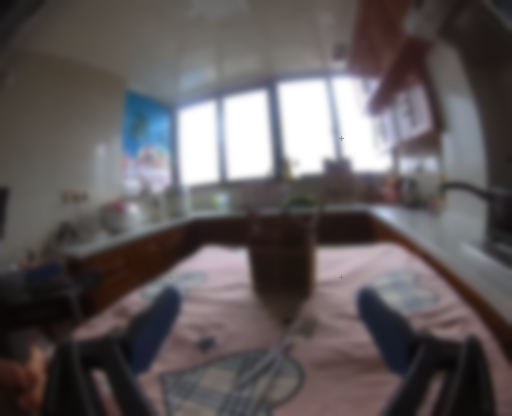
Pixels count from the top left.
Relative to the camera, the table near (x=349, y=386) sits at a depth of 17 cm.
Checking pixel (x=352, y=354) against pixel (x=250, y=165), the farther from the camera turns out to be pixel (x=250, y=165).
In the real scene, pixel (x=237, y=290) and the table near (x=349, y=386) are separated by 35 cm, point to point.
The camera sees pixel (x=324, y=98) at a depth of 209 cm.
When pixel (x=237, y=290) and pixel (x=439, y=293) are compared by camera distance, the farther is pixel (x=237, y=290).
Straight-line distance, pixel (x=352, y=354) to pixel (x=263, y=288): 28 cm.
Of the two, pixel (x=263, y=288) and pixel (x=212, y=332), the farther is pixel (x=263, y=288).
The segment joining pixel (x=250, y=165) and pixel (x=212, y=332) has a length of 219 cm.
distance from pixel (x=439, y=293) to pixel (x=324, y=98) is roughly 231 cm
